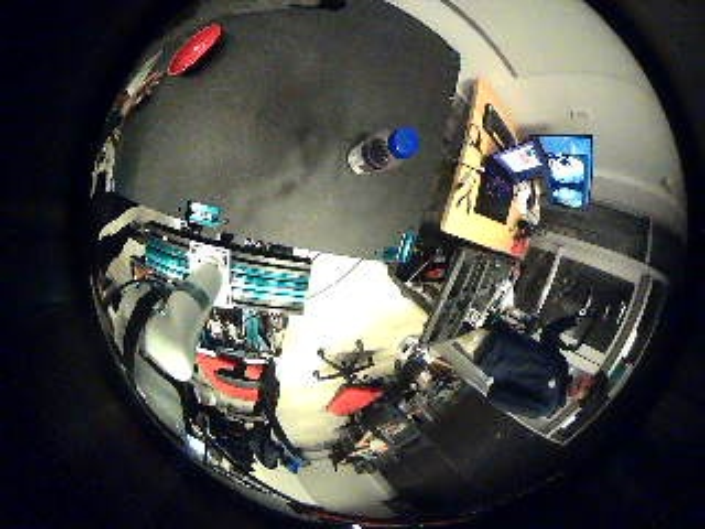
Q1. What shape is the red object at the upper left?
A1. It looks round, though it appears as an oval from this angle.

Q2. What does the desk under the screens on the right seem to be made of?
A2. It seems to be made of light-coloured wood.

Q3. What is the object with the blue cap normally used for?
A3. It is normally used for holding a drink such as water.

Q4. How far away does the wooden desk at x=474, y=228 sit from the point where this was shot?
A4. The depth is 25.5 inches.

